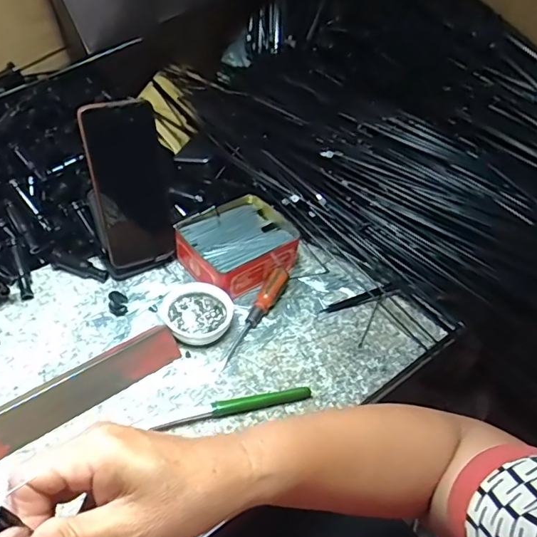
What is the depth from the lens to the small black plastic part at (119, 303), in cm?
53.3
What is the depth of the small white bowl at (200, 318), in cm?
52.5
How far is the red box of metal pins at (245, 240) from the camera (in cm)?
58.2
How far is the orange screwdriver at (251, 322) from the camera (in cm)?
53.3
